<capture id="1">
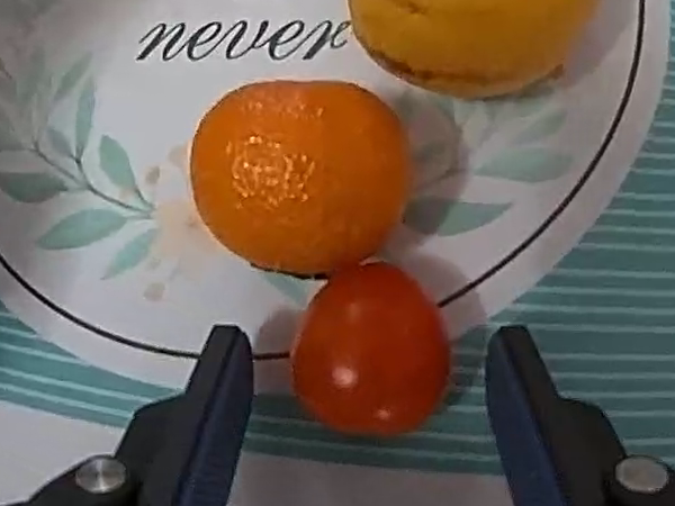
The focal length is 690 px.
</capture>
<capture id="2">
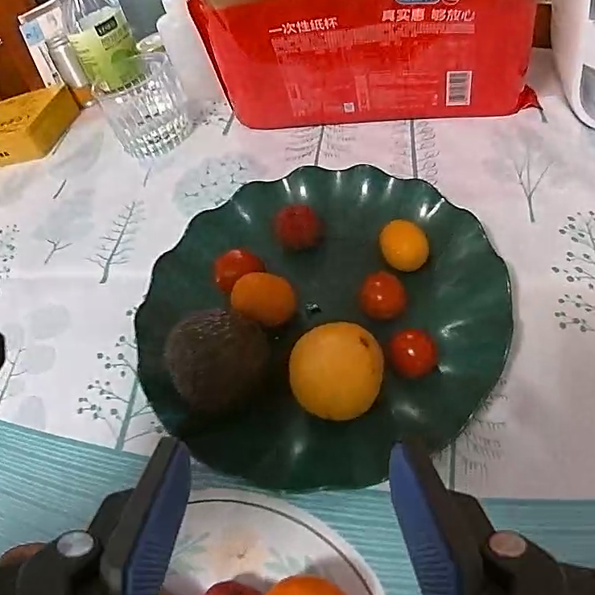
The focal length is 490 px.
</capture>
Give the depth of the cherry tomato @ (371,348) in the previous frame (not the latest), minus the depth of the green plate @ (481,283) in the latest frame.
-183 millimetres.
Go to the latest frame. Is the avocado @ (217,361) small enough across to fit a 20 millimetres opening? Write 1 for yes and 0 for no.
0
